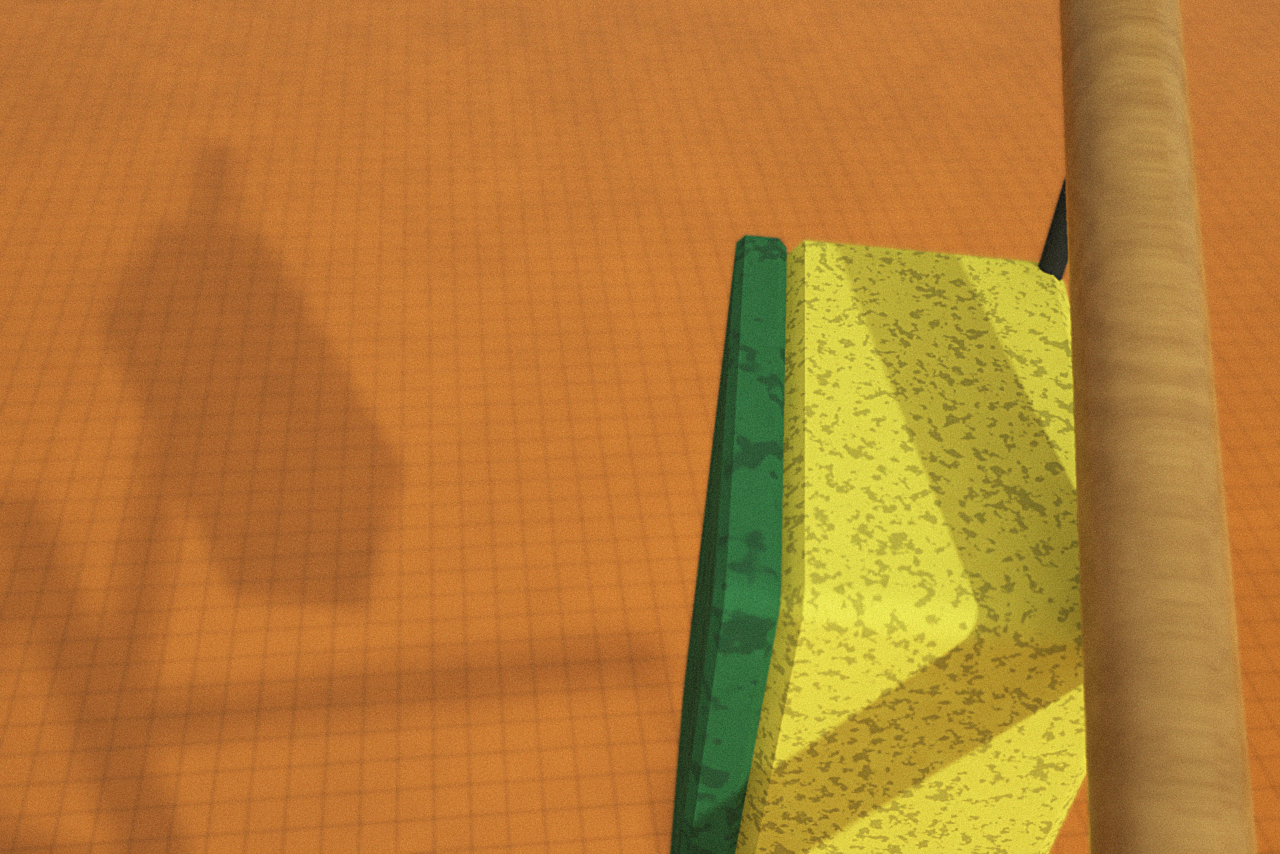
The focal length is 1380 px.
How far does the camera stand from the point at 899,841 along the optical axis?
0.472ft

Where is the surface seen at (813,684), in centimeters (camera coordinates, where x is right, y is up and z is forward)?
(1.6, -2.4, 12.8)

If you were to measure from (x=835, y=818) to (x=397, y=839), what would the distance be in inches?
10.31

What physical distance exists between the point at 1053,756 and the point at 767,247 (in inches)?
2.55

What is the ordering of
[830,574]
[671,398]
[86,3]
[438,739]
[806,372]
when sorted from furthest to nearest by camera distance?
1. [86,3]
2. [671,398]
3. [438,739]
4. [806,372]
5. [830,574]

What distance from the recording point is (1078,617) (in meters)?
0.122

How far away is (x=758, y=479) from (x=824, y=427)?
0.035 feet

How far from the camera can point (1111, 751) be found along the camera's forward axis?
105mm

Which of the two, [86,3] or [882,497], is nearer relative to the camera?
[882,497]

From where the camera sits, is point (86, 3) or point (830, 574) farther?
point (86, 3)

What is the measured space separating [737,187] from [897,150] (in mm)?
88

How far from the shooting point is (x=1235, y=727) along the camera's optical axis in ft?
0.342

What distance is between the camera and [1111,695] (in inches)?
4.20

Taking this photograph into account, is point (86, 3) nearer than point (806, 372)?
No

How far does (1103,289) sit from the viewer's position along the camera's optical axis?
123 mm

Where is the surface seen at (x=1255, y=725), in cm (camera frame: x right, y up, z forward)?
(18.8, -9.1, 42.2)

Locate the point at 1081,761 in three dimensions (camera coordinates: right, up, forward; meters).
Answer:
(0.042, -0.032, 0.132)

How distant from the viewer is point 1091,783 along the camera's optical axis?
106mm

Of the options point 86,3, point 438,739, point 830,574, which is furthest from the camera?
point 86,3

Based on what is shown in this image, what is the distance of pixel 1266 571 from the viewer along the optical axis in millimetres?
470

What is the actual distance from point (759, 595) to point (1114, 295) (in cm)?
4.1

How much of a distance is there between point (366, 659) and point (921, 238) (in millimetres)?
318

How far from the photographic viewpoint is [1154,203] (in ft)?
0.411
